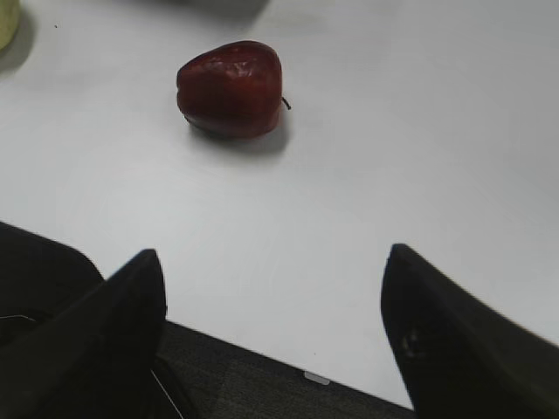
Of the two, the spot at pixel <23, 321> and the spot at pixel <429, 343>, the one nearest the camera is the spot at pixel <429, 343>.
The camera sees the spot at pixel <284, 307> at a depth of 11 inches.
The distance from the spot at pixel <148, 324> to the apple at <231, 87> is 8 inches.
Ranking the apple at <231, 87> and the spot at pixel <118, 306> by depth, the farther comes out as the apple at <231, 87>.
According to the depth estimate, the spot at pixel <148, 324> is 4 inches from the camera.
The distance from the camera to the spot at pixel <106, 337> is 3 inches.
